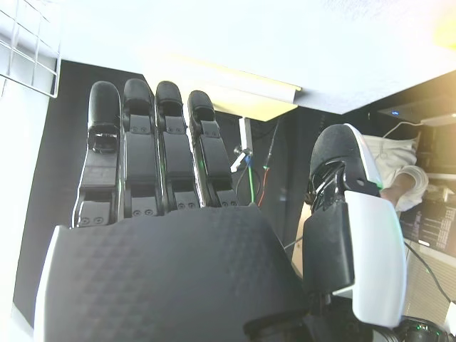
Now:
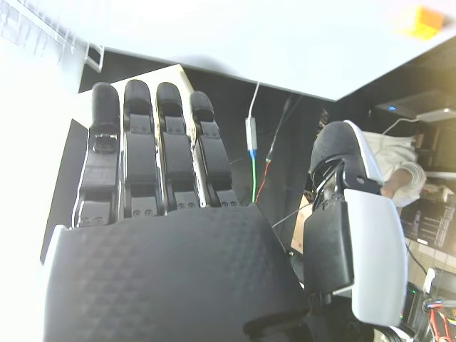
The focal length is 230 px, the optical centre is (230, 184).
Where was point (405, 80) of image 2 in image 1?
hidden
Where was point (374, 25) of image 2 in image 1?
[400, 37]
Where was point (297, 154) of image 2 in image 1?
[295, 164]
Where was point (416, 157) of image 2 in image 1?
[416, 159]
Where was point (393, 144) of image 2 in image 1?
[394, 147]
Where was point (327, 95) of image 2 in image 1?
[331, 108]
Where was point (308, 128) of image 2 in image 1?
[308, 136]
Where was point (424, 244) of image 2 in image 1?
[425, 246]
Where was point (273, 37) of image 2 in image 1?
[271, 50]
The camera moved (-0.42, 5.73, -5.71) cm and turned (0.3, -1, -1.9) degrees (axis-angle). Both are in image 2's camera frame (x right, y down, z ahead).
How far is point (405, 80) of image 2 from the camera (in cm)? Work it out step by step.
In image 1: hidden, so can't triangulate
Depth by eye ≈ 71.2 cm
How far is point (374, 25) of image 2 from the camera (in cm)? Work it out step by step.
In image 1: (400, 37)
Lens distortion: too large to triangulate
Depth by eye ≈ 25.3 cm
